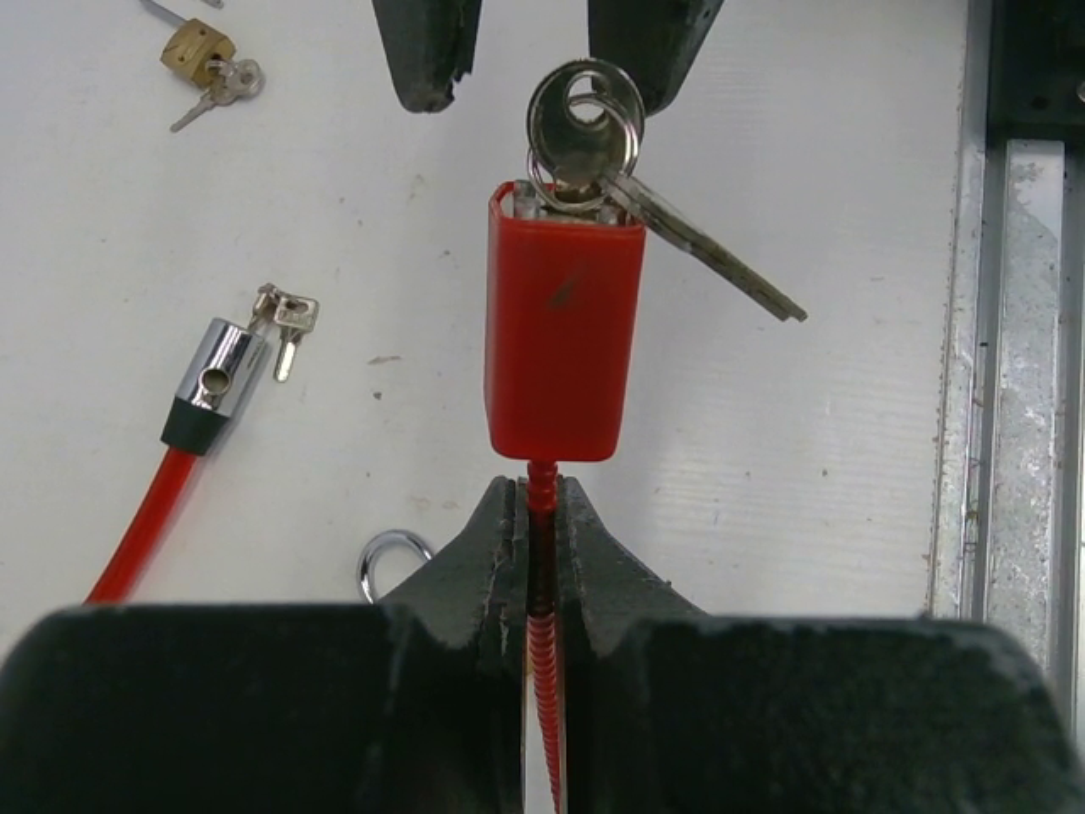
Query: Quick question, how long is the red lock?
Result: About 3 cm.
Query: What is the distance between the red lock seen at [563, 272] and the small key seen at [295, 312], measured point to point?
Result: Estimated: 26 cm.
Query: distance from camera to the brass padlock?
Result: That's 34 cm.
Query: Quick check: width of the red lock?
Result: roughly 2 cm
Query: How far into the scene is the small key seen at [295, 312], counting from the camera?
Result: It's 31 cm away.
Query: How far is the red lock from where the picture was taken?
Result: That's 8 cm.
